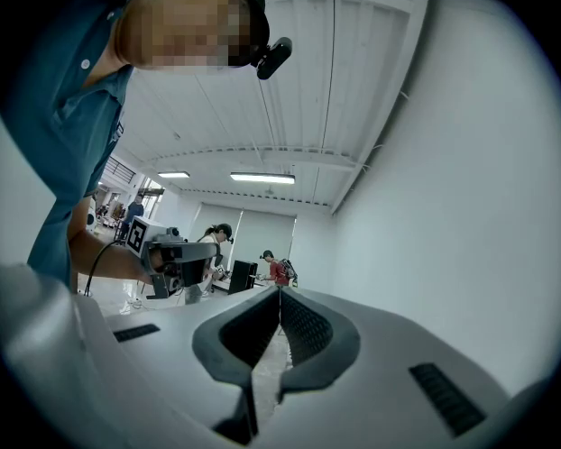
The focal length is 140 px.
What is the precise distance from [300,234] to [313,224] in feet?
1.424

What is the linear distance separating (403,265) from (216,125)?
103.61 inches

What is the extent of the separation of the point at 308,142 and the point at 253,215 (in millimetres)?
2759

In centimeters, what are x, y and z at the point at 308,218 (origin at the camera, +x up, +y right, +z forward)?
(15.4, 72.4, 353.9)

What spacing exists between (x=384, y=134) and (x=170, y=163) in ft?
12.905

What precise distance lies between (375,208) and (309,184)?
5.141ft

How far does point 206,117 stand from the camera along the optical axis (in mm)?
1453

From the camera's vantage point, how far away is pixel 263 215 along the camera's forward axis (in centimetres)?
396.9

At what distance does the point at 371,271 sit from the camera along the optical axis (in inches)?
49.82

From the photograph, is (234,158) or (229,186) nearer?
(234,158)

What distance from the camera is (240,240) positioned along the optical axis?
12.740ft

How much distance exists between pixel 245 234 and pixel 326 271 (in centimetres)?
239.6

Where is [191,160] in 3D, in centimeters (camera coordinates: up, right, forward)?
(125.0, -174.1, 226.4)

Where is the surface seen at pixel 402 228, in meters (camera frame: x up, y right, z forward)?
(-0.035, 0.952, 0.848)

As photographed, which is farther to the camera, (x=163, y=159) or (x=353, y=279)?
(x=163, y=159)

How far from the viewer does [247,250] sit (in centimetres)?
377.4

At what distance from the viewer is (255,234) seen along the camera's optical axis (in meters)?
3.853

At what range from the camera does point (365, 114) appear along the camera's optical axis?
3.441ft

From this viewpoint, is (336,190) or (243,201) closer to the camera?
(336,190)

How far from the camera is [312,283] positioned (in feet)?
9.936

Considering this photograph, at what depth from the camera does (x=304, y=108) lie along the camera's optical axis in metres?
1.215

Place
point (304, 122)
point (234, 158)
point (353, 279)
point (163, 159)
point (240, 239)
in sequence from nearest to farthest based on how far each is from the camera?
point (304, 122), point (353, 279), point (234, 158), point (163, 159), point (240, 239)

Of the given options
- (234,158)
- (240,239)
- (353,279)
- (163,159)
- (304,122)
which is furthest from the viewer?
(240,239)
